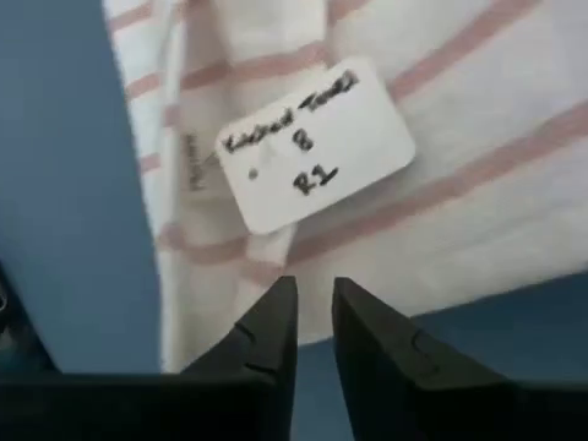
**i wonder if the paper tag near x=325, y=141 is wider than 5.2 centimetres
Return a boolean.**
false

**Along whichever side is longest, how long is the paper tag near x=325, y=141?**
0.058 metres

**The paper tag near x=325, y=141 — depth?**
0.119 metres

